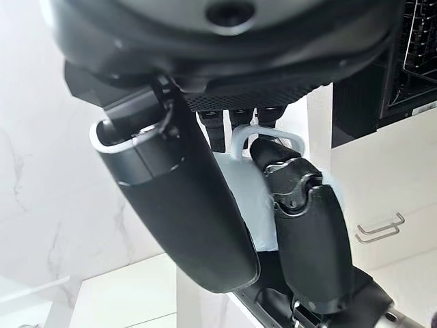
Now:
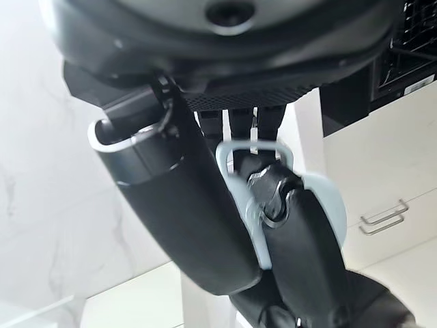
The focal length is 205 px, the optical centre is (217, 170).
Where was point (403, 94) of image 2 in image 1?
[410, 115]
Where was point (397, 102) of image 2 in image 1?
[404, 122]
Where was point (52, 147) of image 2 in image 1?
[63, 132]
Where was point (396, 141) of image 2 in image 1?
[399, 158]
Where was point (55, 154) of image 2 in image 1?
[65, 138]
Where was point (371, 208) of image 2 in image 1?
[368, 218]
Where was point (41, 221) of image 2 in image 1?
[46, 203]
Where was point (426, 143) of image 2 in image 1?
[428, 161]
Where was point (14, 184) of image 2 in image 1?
[22, 165]
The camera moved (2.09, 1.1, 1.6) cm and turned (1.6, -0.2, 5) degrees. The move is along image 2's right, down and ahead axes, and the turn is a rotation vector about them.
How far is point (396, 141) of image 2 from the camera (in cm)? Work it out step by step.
Same point in image 1: (399, 158)
Lens distortion: small
Without the rotation = (399, 158) rotated by (-1.6, 0.2, -5) degrees = (398, 148)
Parallax in y = 148 - 141 = 7 px, too small to triangulate
Estimated depth: about 45.4 cm
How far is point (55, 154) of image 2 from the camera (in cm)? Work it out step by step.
Same point in image 1: (65, 138)
Lens distortion: small
Without the rotation = (65, 138) rotated by (-1.6, 0.2, -5) degrees = (65, 157)
Parallax in x = 65 - 55 = 10 px
Pixels from centre = 65 - 217 = -152 px
Depth = (focal length * move right - pixels from centre * move ahead) / parallax = (205 * 2.09 - (-152) * 1.6) / 10 = (428.45 - (-243.2)) / 10 = 671.65 / 10 = 67.2 cm
